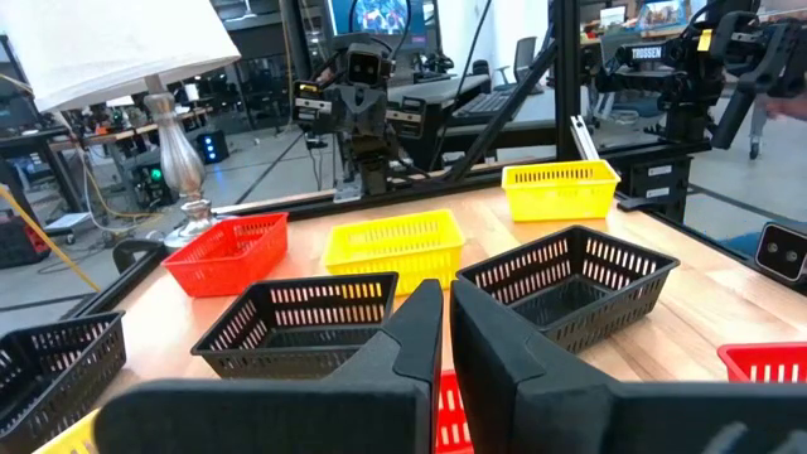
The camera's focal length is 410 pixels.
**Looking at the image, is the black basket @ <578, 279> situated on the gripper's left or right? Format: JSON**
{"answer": "right"}

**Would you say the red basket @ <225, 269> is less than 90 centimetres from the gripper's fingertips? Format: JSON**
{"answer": true}

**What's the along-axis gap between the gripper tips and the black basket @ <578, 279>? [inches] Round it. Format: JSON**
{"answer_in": 11}

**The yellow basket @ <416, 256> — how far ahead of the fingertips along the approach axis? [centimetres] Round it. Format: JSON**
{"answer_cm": 29}

